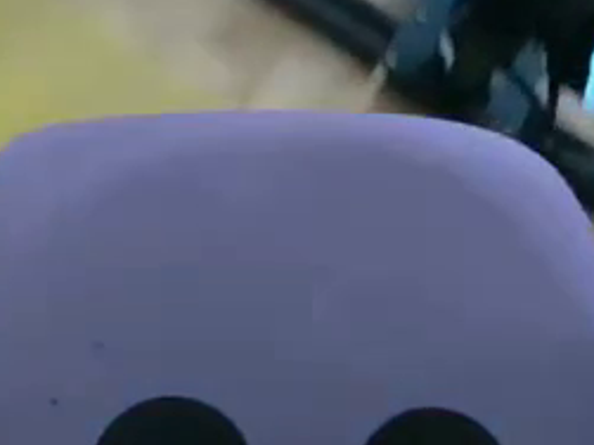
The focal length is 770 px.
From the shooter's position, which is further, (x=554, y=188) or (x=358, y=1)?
(x=358, y=1)

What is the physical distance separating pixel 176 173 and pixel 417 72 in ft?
1.814

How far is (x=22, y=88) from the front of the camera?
0.426 meters

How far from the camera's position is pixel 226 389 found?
7.7 cm

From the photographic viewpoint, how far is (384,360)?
0.260 feet

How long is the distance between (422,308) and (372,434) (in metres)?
0.013

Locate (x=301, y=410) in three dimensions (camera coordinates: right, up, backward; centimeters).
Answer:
(0.0, -1.8, -7.8)

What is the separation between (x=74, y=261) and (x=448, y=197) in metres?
0.040

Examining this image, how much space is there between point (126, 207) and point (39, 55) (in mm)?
411

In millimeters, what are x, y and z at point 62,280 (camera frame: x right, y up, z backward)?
(-24, -6, -76)

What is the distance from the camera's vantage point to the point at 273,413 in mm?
77

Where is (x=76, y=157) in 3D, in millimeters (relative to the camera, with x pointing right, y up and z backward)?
(-24, 7, -81)

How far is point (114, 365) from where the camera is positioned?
0.076 m

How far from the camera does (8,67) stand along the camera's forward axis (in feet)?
1.419

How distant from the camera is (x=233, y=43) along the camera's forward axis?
0.561 metres

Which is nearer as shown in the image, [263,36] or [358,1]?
[263,36]

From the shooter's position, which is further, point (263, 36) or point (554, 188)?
point (263, 36)

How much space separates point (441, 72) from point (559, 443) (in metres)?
0.558

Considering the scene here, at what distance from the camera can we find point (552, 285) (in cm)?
8.4

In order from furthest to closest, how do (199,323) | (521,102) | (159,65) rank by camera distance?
(521,102) > (159,65) > (199,323)

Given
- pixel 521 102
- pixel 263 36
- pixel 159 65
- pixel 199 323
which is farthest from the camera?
pixel 521 102

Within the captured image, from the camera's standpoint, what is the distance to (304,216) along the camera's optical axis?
8.0 cm
